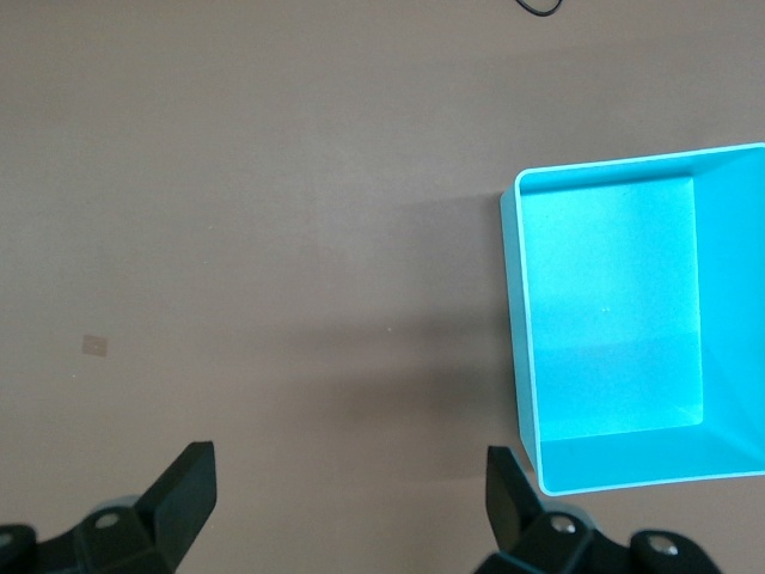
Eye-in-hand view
### Are the gripper fingertips closer than 80 cm to the bin seen at (524, 360)?
Yep.

